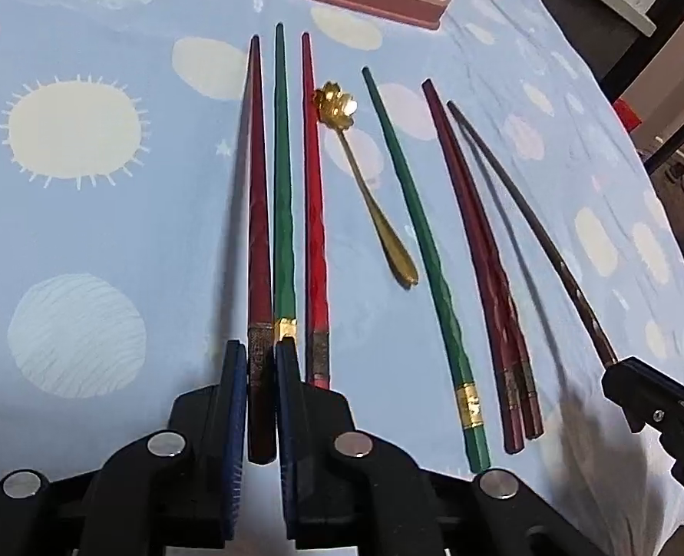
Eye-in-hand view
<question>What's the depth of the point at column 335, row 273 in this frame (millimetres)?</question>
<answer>202 mm</answer>
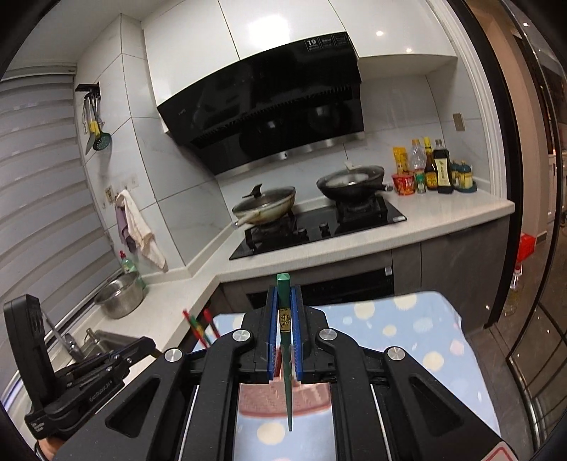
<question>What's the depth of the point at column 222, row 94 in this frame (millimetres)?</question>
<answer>758 mm</answer>
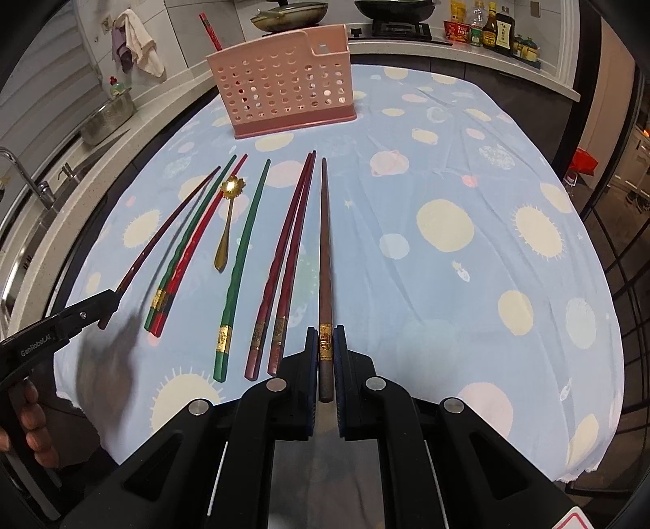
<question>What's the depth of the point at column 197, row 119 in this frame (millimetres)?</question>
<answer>431 mm</answer>
